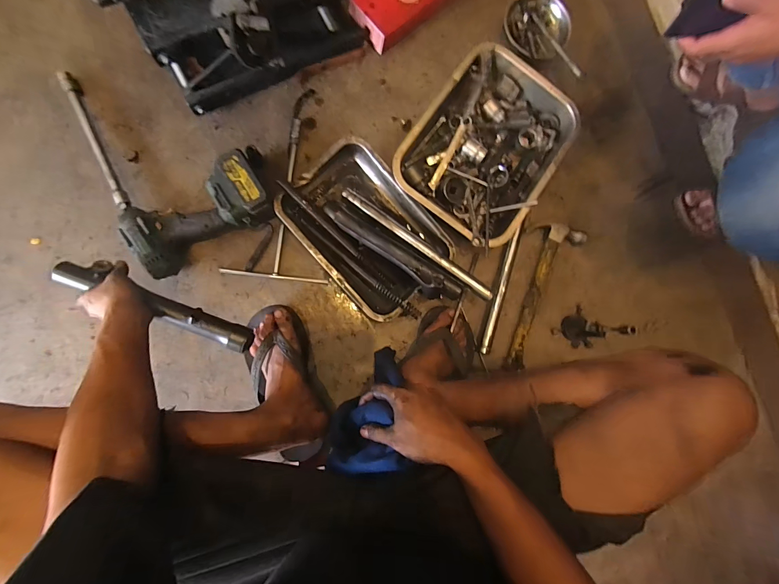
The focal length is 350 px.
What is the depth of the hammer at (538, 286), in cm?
72.2
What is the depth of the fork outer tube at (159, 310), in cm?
55.4
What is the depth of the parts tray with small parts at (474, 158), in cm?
70.7
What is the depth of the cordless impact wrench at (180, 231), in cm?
62.0
